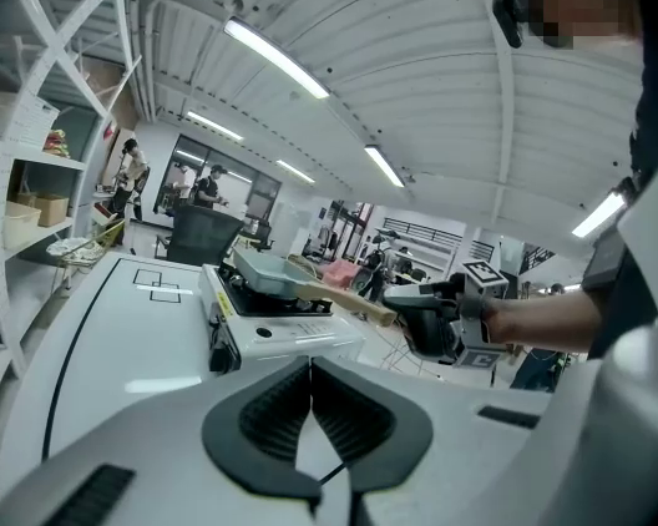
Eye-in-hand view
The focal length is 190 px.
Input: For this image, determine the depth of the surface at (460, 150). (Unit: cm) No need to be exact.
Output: 217 cm
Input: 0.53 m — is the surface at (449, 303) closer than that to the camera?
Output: yep
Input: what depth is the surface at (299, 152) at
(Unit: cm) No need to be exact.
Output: 404 cm
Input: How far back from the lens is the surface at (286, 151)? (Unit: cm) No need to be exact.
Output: 398 cm
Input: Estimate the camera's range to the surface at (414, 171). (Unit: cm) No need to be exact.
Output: 328 cm
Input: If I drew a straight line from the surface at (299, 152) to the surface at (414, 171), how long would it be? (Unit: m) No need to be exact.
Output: 2.56 m
